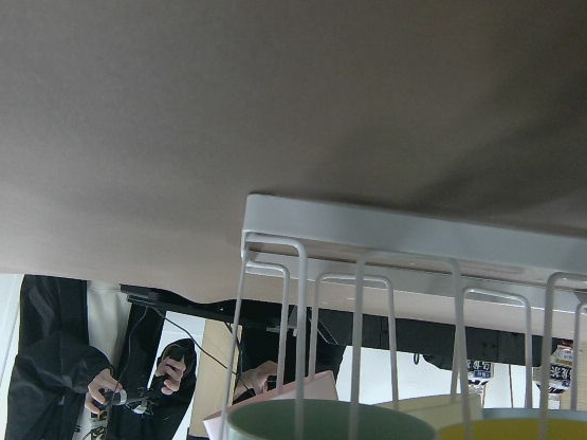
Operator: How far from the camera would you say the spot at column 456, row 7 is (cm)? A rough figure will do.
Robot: 8 centimeters or so.
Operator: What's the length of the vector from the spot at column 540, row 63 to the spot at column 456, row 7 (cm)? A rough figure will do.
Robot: Best guess: 2 centimeters.
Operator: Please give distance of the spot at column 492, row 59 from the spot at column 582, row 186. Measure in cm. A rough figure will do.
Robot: I'd say 7 centimeters.
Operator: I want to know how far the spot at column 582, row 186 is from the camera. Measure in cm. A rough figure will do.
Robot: Roughly 14 centimeters from the viewpoint.
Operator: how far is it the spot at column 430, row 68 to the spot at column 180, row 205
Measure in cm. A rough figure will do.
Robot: It's about 14 centimeters.
